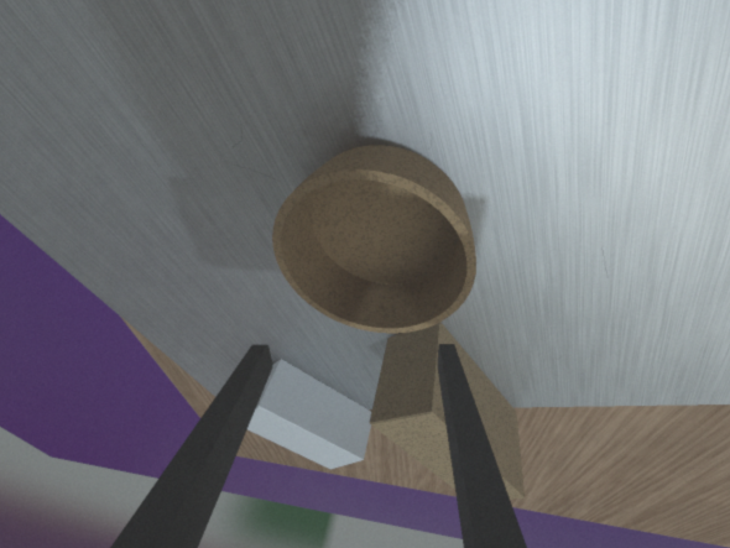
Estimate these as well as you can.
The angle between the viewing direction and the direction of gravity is 44 degrees.
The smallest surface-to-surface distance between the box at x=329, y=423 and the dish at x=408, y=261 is 11 cm.
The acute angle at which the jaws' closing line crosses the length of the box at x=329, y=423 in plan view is 43 degrees.
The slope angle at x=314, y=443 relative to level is 1 degree.
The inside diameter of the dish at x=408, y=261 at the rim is 8 cm.
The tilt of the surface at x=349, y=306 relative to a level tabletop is 85 degrees.
